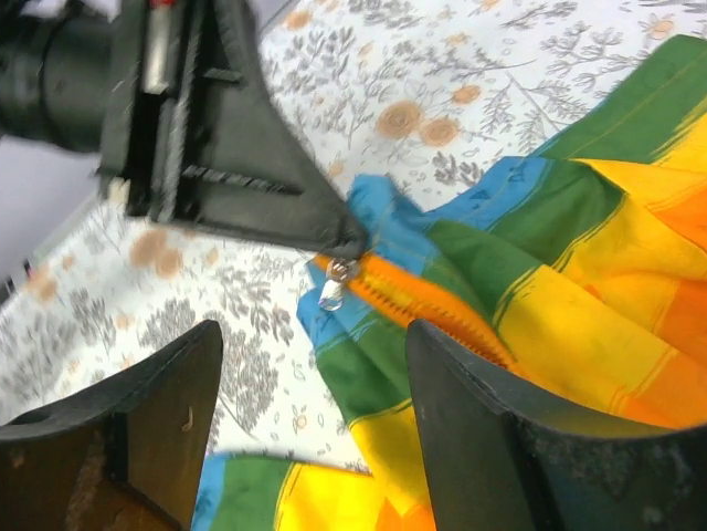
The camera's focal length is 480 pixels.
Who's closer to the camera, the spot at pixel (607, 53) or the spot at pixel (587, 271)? the spot at pixel (587, 271)
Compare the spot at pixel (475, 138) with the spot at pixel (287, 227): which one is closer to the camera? the spot at pixel (287, 227)
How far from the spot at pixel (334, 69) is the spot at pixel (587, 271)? 0.308 m
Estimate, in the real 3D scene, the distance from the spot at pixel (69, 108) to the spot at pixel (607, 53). 0.350 m
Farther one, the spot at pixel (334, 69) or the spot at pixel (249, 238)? the spot at pixel (334, 69)
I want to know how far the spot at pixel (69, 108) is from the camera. 0.179 m
